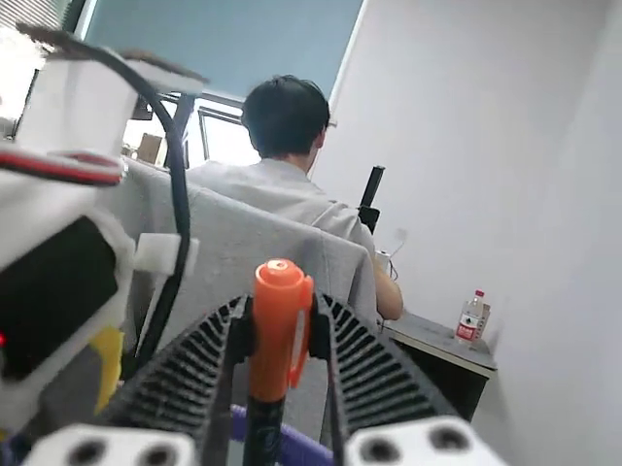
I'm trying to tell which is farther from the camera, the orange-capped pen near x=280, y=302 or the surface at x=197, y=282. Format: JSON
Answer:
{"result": "surface at x=197, y=282"}
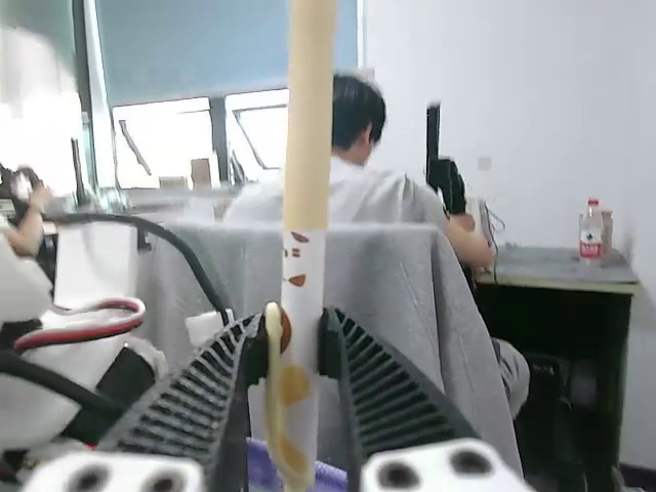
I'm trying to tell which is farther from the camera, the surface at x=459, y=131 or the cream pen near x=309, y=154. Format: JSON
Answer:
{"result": "surface at x=459, y=131"}
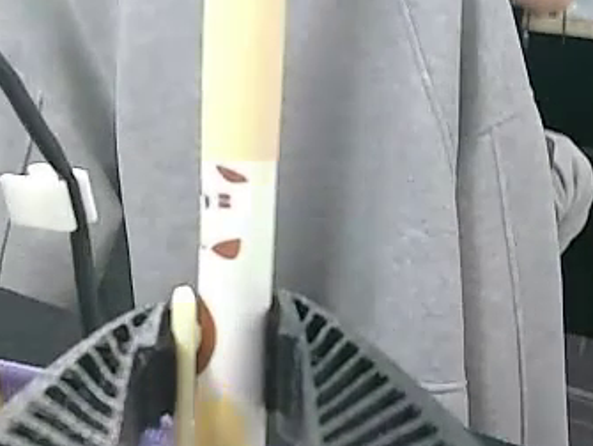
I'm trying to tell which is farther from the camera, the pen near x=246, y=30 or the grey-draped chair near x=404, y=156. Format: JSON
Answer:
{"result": "grey-draped chair"}
